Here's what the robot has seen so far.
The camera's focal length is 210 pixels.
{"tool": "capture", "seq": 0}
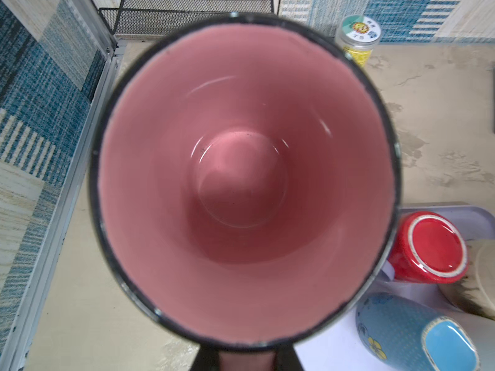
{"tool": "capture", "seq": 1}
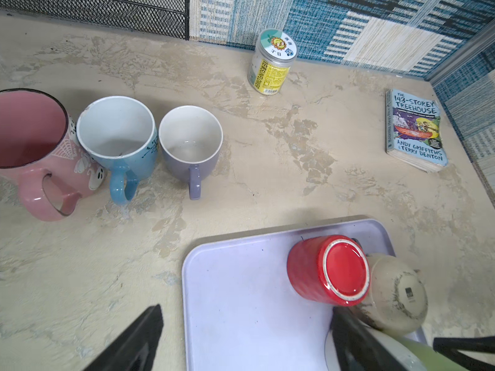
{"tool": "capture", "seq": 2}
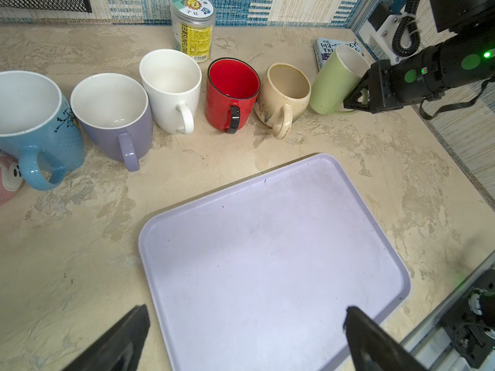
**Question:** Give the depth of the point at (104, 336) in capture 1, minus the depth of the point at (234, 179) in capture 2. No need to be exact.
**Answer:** -101 mm.

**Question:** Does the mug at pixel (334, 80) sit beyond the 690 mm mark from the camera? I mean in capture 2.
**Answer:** No.

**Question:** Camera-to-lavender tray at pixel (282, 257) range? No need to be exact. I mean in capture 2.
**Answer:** 326 mm.

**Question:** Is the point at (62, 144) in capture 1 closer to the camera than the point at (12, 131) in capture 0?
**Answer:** Yes.

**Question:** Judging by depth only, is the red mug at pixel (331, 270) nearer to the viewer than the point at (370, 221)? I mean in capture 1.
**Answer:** Yes.

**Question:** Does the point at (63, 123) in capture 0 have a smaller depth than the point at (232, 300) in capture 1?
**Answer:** No.

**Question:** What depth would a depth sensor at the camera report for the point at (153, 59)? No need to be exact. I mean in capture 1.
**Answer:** 416 mm.

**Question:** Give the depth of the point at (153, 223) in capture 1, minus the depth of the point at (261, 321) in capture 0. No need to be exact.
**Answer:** 252 mm.

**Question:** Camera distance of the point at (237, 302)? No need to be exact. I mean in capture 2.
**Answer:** 285 mm.

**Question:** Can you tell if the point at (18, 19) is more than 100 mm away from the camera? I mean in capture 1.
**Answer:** Yes.

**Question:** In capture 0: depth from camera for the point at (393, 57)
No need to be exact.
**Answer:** 498 mm.

